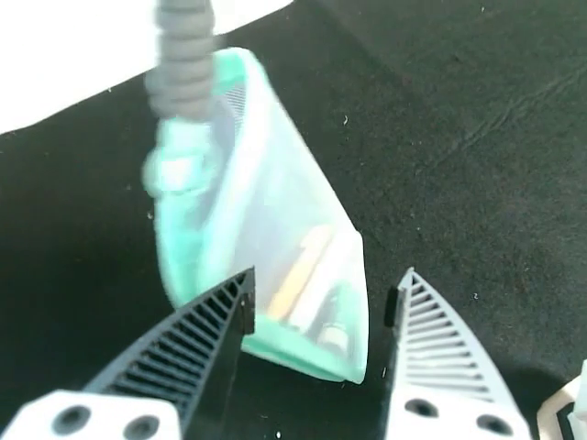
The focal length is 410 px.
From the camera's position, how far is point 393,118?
40.8 centimetres

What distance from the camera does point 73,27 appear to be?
0.403 meters

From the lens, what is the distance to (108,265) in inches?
15.23

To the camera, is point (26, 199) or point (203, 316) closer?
point (203, 316)

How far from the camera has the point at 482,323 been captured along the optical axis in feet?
0.999

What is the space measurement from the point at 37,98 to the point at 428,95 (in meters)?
0.402

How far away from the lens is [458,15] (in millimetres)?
457

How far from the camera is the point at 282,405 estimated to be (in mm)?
306

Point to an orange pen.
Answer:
(302,271)

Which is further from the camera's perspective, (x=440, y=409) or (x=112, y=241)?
(x=112, y=241)

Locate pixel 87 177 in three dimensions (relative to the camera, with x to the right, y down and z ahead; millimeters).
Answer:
(-219, -44, 444)

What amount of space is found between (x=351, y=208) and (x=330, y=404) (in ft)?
0.531

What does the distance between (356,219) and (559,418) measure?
0.649 ft

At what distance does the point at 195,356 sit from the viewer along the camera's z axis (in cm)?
9.7

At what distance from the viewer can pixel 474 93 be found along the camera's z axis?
0.404 m

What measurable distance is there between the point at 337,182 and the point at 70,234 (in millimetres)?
267

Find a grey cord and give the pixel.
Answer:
(185, 64)

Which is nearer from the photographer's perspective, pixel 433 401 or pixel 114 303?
pixel 433 401

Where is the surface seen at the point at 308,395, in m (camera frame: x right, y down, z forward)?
(0.011, 0.130, 0.306)
